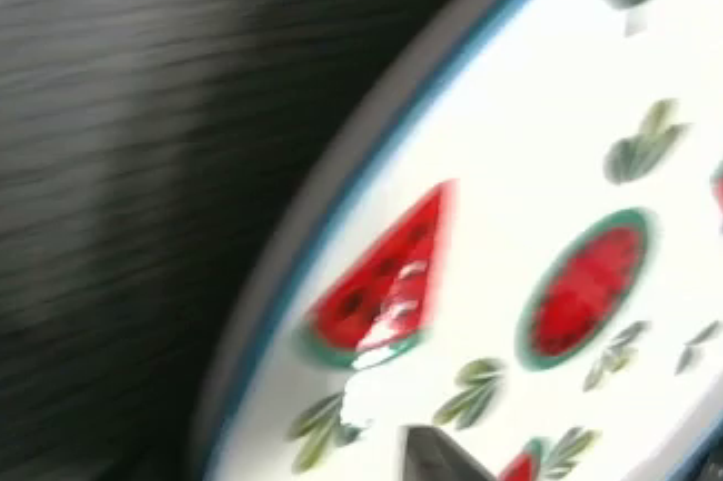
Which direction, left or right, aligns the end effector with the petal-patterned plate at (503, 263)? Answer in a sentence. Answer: The lateral correction needed for the petal-patterned plate at (503, 263) is to the right.
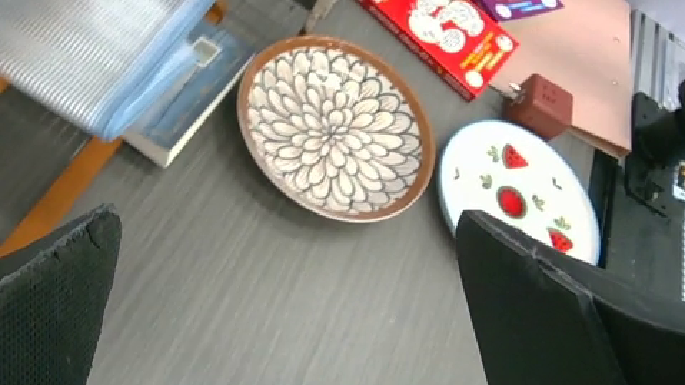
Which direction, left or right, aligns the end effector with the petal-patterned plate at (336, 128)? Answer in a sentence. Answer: The lateral correction needed for the petal-patterned plate at (336, 128) is to the right.
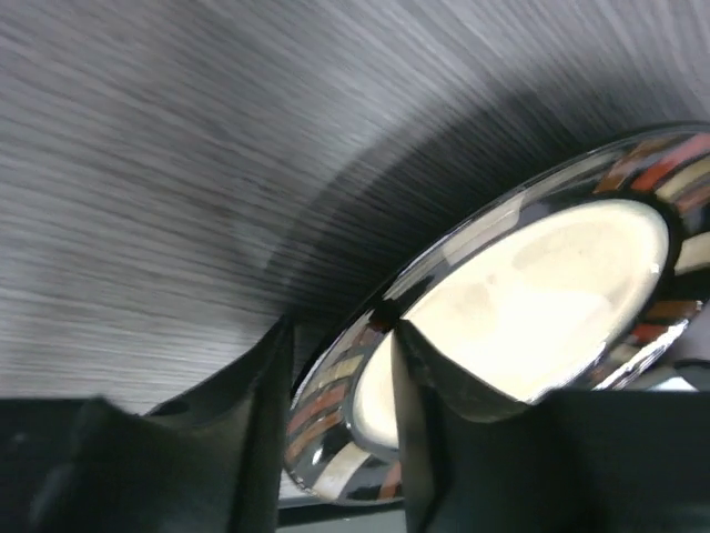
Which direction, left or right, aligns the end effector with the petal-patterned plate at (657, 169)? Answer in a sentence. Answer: The lateral correction needed for the petal-patterned plate at (657, 169) is to the right.
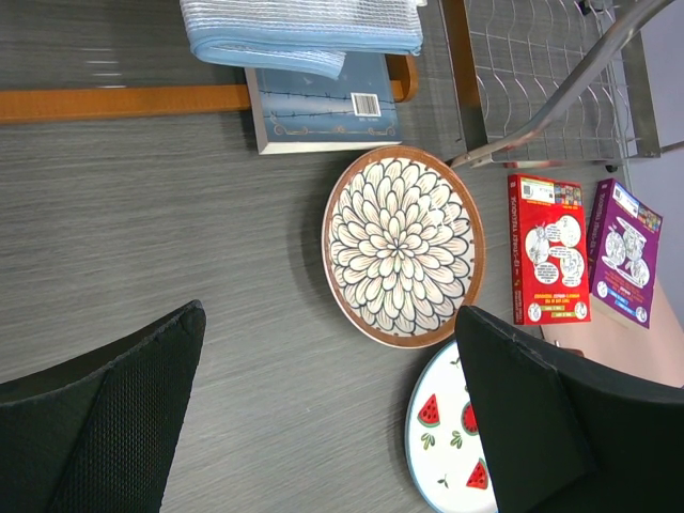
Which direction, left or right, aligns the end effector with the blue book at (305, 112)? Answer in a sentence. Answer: The lateral correction needed for the blue book at (305, 112) is to the left.
